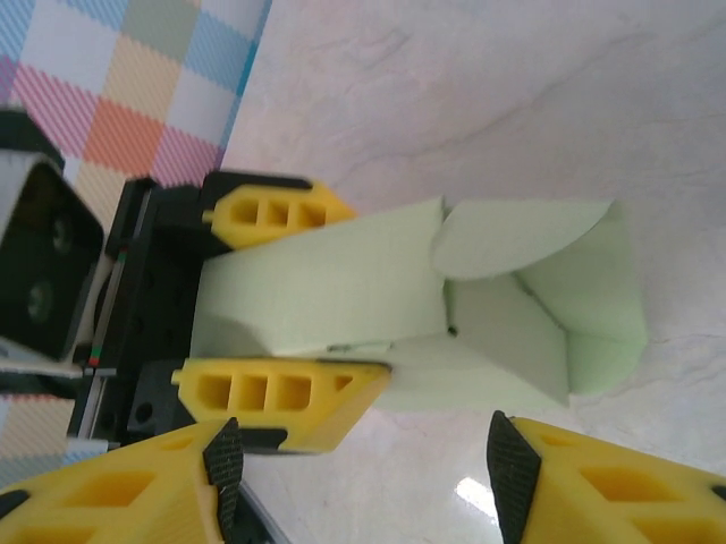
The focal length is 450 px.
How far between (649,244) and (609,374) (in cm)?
8.5

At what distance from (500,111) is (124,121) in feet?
1.73

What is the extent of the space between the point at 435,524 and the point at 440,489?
0.075 ft

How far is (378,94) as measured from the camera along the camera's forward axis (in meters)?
0.42

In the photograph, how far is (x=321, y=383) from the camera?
135mm

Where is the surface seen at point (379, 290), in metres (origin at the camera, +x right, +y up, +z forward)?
(0.006, -0.005, 0.123)

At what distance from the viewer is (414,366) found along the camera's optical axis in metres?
0.14

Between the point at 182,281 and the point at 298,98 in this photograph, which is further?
the point at 298,98

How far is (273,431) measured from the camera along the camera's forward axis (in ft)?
0.42

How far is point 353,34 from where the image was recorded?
1.561 feet

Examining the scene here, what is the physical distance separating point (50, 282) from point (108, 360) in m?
0.03

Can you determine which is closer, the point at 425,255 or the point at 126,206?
the point at 425,255

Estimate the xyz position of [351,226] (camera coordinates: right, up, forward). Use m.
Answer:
(-0.002, 0.015, 0.137)

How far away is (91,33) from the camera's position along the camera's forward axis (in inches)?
22.24

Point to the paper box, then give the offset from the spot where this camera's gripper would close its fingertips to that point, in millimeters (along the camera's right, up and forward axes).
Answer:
(340, 289), offset (-6, 30, 38)

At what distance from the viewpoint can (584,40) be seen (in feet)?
0.93

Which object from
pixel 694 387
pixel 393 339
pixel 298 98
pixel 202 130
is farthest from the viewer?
pixel 202 130

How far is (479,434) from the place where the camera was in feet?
0.93
